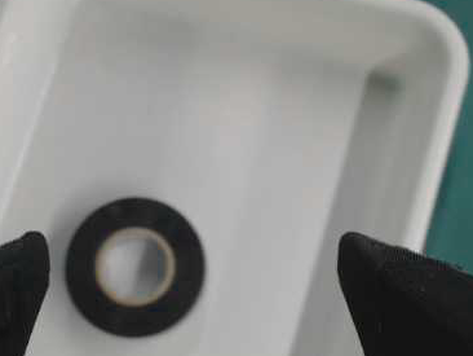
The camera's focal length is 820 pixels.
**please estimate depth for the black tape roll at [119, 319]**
about 38.8 centimetres

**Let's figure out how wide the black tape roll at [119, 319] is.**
about 6.5 centimetres

